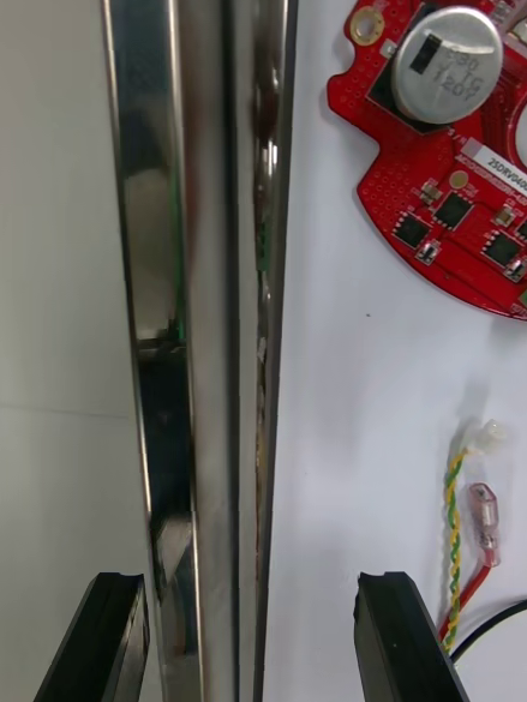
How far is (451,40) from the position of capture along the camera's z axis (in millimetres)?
73

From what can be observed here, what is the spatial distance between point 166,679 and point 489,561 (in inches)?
3.54

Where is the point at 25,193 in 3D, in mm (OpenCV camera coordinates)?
(-56, -37, 110)

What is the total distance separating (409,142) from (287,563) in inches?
4.43

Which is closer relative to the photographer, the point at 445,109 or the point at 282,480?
the point at 445,109

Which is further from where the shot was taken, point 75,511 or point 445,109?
point 75,511

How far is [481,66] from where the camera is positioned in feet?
0.241

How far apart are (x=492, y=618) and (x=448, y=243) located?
0.357 ft

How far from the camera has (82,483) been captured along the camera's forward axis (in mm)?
135

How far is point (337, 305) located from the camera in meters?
0.110

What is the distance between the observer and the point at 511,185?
0.095 m

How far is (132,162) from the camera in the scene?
0.075 m

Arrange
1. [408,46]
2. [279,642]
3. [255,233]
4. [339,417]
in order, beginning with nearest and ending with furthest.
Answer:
[408,46]
[255,233]
[339,417]
[279,642]

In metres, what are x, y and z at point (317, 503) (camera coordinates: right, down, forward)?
(0.015, 0.041, 0.128)

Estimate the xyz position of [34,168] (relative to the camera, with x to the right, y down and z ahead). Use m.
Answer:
(-0.053, -0.042, 0.108)

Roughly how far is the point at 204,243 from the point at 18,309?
0.063 m

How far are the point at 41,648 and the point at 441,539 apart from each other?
5.48 inches

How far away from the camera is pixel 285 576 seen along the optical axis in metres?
0.137

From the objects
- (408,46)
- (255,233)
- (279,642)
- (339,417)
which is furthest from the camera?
(279,642)

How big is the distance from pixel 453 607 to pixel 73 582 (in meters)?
0.115

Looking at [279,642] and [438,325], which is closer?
[438,325]

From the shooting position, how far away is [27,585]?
0.150 meters

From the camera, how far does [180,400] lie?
0.290ft
